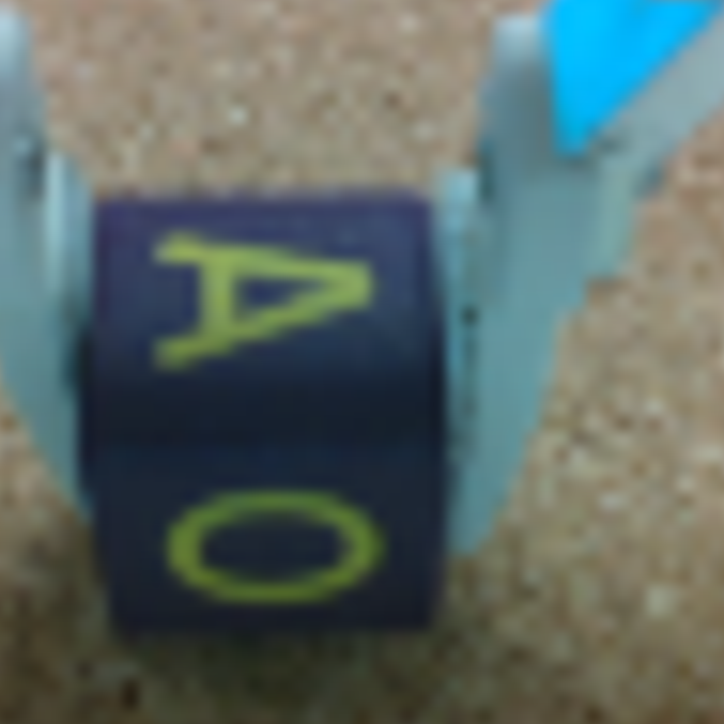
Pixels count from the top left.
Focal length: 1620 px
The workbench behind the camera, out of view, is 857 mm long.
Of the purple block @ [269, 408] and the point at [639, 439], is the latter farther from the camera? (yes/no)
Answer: Yes.
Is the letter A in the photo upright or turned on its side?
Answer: The letter A is turned on its side.
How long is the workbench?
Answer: The workbench is 857 mm long.
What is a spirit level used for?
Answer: A spirit level is used to check whether a surface is perfectly horizontal or vertical.
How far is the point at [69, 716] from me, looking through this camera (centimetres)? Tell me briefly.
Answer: Seen from the camera, the point at [69, 716] lies at a depth of 16.7 centimetres.
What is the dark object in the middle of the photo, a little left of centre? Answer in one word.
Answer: Block
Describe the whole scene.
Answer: A dark blue-purple block with a yellow-green A and O on it sits between two pale blue-grey gripper fingers. Behind it is a speckled brown surface. A bright blue shape shows in the top right.
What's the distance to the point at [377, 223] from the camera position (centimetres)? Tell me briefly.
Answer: The range from the camera to the point at [377, 223] is 16.6 centimetres.
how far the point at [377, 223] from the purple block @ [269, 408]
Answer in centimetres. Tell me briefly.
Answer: The Euclidean distance from the point at [377, 223] to the purple block @ [269, 408] measures 2.3 centimetres.
